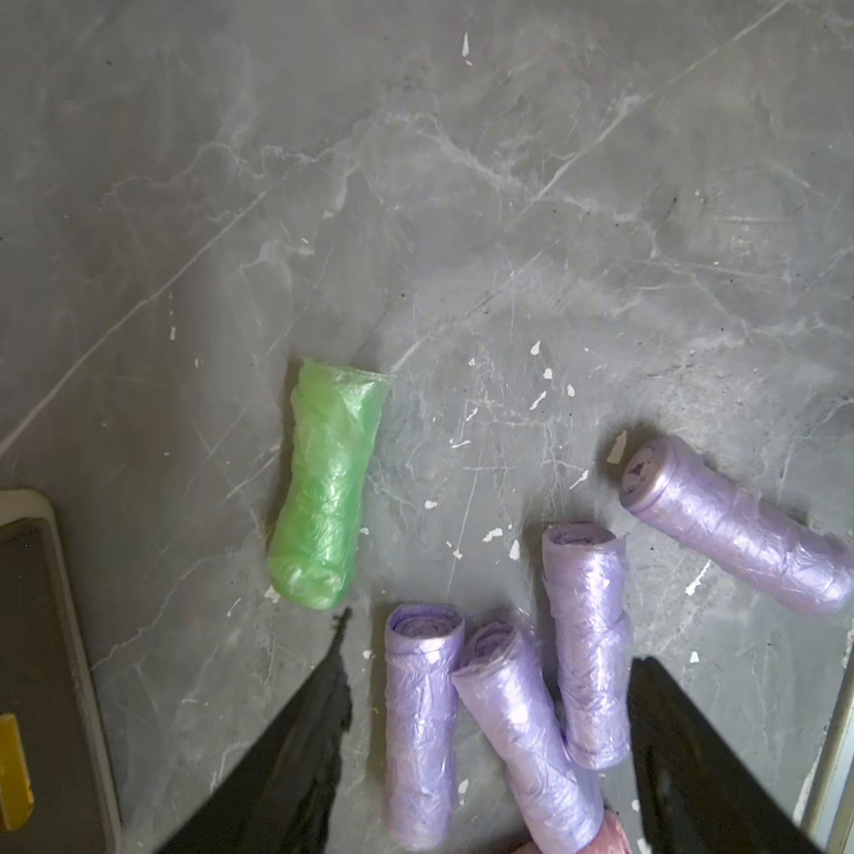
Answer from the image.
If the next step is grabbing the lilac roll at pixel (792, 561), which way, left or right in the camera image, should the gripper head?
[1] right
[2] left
[1]
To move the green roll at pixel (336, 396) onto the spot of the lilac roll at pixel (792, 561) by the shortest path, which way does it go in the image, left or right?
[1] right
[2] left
[1]
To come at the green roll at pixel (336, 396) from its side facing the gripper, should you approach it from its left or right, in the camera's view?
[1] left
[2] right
[2]
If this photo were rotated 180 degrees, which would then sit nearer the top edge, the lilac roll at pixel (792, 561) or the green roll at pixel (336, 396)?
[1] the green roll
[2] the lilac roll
[2]
